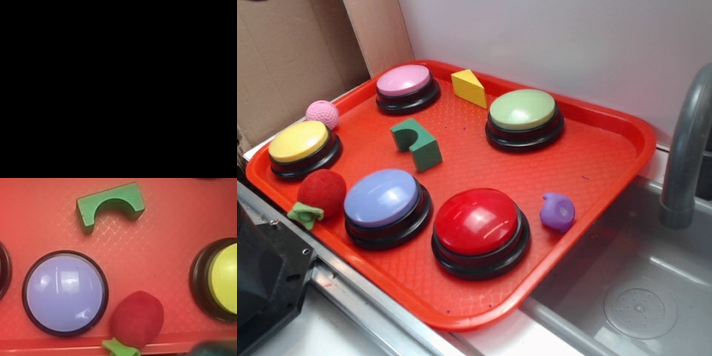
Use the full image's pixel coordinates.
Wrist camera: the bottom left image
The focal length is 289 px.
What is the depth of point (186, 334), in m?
0.298
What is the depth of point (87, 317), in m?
0.270
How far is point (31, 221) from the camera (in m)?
0.308
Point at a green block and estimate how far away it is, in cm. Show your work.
Position in the image: (111, 206)
Endpoints: (79, 216), (142, 198)
Size in pixels = sqrt((142 - 79)^2 + (216 - 198)^2) = 66 px
Physical size: about 6.3 cm
Distance = focal length * physical size / size in pixels = 289 * 6.3 / 66 = 27.6 cm
